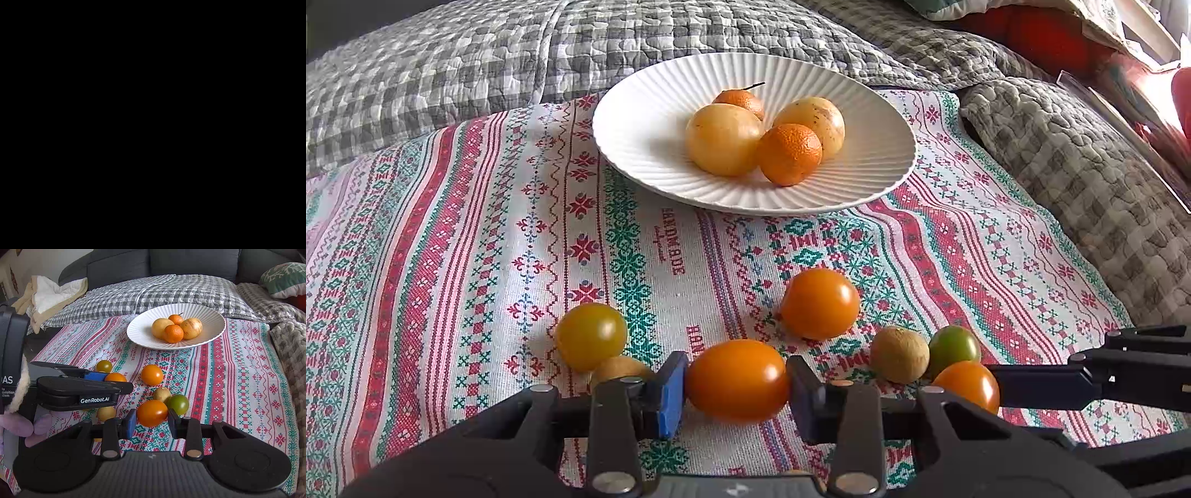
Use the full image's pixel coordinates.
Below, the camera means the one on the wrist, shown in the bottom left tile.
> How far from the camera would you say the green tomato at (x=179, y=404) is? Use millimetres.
around 170 mm
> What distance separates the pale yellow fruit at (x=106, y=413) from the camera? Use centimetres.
around 18.6 cm
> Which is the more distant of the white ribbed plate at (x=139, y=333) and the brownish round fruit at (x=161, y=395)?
the white ribbed plate
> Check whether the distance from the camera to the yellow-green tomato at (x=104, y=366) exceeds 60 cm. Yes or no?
no
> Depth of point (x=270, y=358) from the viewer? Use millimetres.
around 207 mm
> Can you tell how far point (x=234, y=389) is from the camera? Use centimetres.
around 19.1 cm
